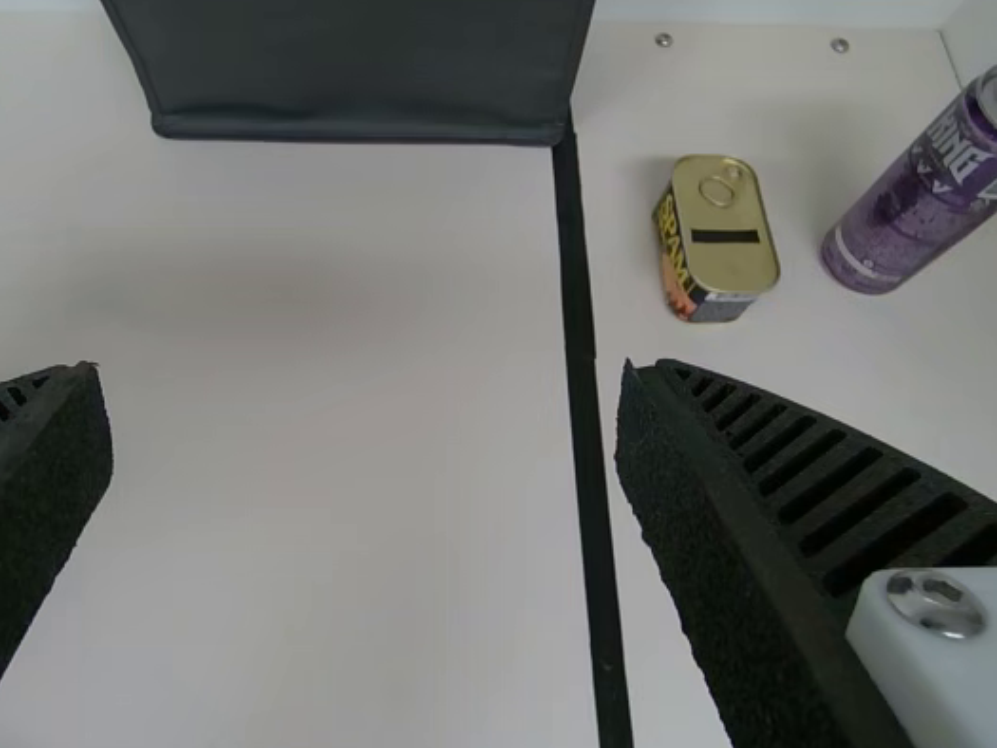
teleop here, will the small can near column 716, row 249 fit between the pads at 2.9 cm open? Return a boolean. false
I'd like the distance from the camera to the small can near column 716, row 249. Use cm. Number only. 45.6
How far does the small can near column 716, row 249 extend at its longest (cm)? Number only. 11.0
